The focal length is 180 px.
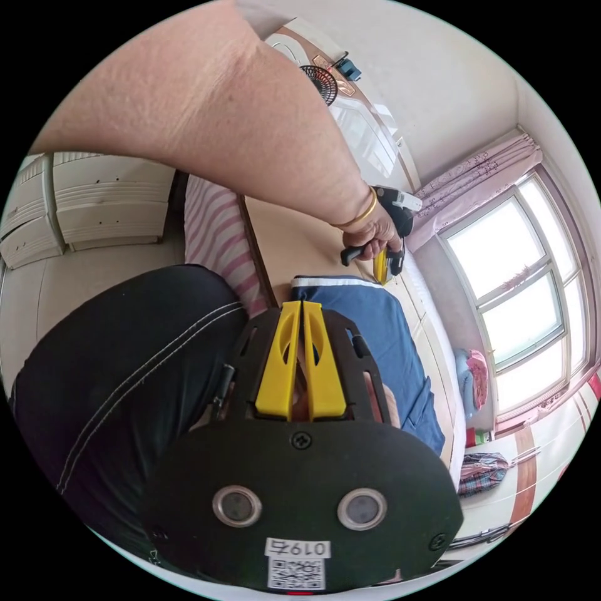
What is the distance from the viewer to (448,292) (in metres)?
2.240

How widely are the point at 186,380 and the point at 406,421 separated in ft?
1.616

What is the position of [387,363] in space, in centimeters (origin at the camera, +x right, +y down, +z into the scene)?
(21.2, 13.9, 37.6)

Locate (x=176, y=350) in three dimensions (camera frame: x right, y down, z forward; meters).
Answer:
(-0.136, 0.051, 0.165)

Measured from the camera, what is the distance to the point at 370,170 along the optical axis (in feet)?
4.959

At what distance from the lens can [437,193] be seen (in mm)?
1879

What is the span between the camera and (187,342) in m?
0.178

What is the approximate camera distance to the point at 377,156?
1346 mm

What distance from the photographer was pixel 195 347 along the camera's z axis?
18.1cm

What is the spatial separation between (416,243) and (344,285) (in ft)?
9.117

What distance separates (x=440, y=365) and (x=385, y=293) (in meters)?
0.918

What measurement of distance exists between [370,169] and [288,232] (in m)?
1.920

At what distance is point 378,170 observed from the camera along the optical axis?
5.053ft

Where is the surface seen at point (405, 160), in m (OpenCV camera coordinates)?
(1.310, -1.756, 1.483)

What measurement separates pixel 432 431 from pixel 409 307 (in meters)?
0.594

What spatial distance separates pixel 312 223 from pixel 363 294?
0.760 ft

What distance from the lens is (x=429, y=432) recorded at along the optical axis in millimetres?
411

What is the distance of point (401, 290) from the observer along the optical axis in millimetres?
814
